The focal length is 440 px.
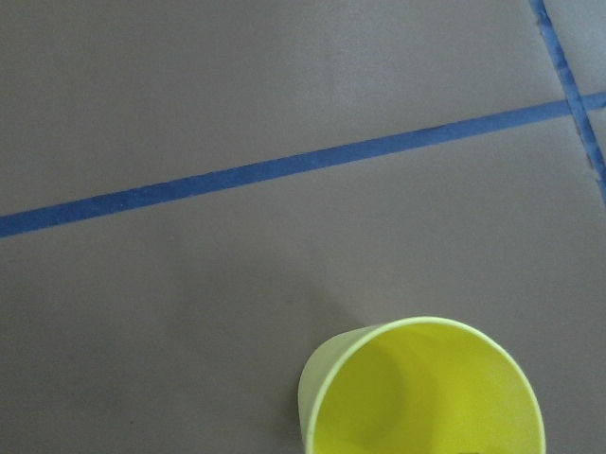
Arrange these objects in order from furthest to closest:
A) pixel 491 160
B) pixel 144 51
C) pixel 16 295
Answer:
pixel 491 160
pixel 144 51
pixel 16 295

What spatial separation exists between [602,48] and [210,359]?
289 mm

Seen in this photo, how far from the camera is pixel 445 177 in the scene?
236 mm

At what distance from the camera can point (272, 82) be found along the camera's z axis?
0.228 meters

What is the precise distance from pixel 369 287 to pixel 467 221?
0.212 feet

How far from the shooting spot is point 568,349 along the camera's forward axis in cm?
23.2

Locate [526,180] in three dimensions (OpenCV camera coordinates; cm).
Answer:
(12.4, -2.7, 24.4)

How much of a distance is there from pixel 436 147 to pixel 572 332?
0.123 meters

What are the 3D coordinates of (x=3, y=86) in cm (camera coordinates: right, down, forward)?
(-14.1, -6.7, 20.6)

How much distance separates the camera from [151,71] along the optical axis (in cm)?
21.9

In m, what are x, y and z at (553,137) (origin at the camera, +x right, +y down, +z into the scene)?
(0.143, -0.053, 0.251)

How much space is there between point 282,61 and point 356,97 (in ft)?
0.142

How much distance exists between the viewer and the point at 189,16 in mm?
226

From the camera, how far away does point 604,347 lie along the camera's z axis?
0.236m

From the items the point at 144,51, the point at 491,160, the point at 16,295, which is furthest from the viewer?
the point at 491,160

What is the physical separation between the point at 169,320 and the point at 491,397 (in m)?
0.138

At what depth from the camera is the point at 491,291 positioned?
0.230 metres

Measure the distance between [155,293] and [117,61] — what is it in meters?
0.115

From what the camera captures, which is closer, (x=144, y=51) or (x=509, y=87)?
(x=144, y=51)

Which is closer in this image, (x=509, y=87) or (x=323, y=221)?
(x=323, y=221)

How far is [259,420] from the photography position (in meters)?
0.202

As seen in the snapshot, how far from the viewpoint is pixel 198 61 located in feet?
0.733

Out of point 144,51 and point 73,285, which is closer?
point 73,285
